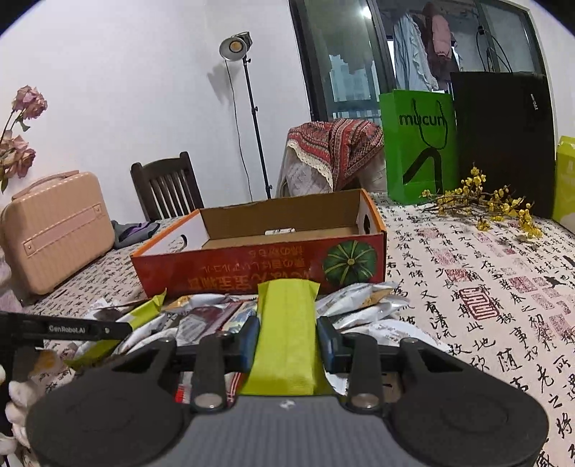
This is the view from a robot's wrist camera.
Measured from the camera, the surface at (421, 189) is 0.55 metres away.
The distance of the surface at (366, 180) from the surface at (383, 149) is about 0.18 metres.
Out of the surface at (301, 61) and the surface at (366, 180), the one further from the camera is the surface at (301, 61).
The surface at (249, 171) is at a depth of 1.87 metres.
The estimated depth of the surface at (383, 149) from the camera is 1.10 metres.
In the comparison between the surface at (249, 137) and the surface at (116, 67), the closer to the camera is the surface at (116, 67).
